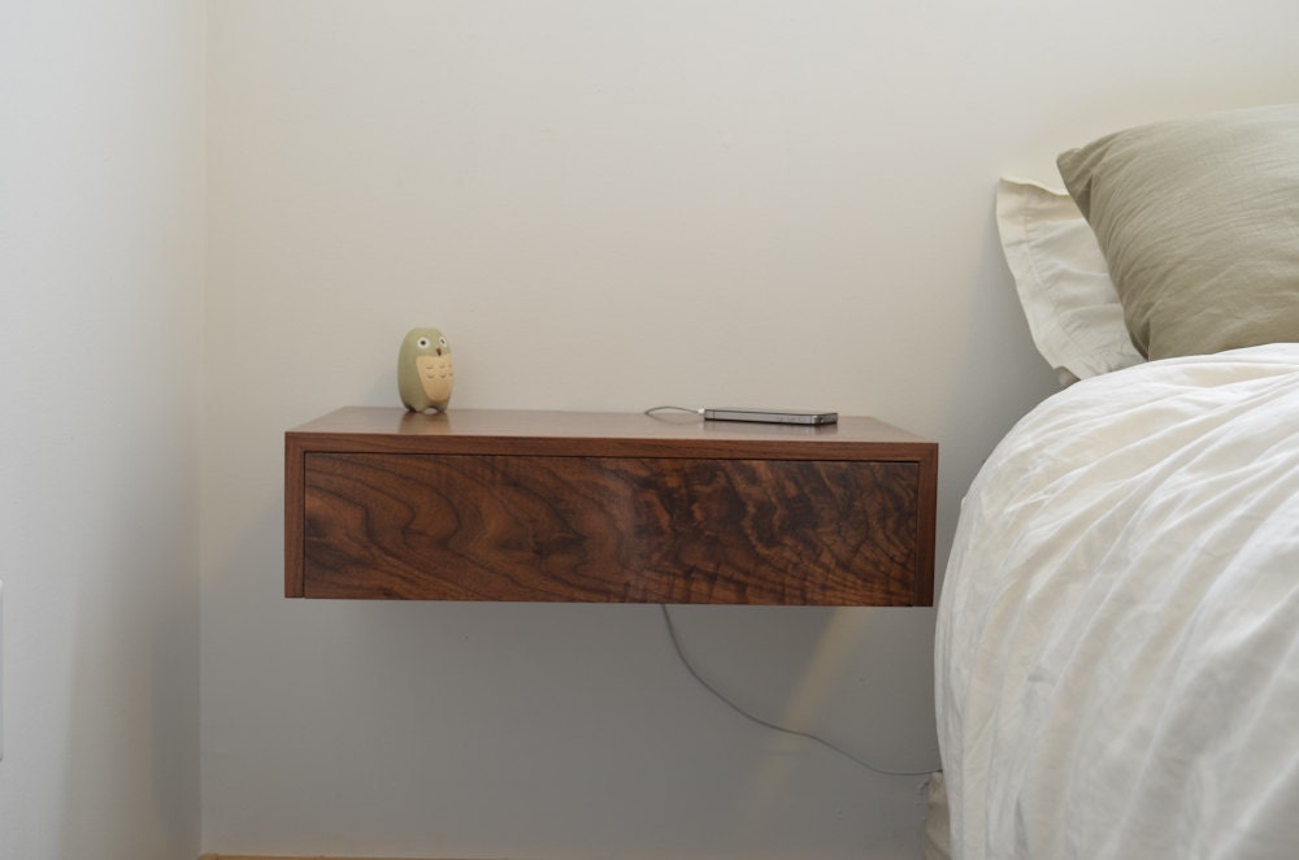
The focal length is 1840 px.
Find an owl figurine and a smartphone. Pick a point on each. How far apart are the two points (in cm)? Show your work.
Owl figurine: at (425, 370), depth: about 161.7 cm
Smartphone: at (772, 416), depth: about 159.6 cm
Difference across the image: about 30.5 cm
Depth difference = 161.7 - 159.6 = 2.1 cm
Straight-line distance = sqrt(difference across the image^2 + depth difference^2) = sqrt(30.5^2 + 2.1^2) = 30.6 cm
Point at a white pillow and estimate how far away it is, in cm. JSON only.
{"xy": [1061, 282], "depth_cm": 169.9}
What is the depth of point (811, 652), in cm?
177.2
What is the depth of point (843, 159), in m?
1.734
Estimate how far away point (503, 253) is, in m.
1.729
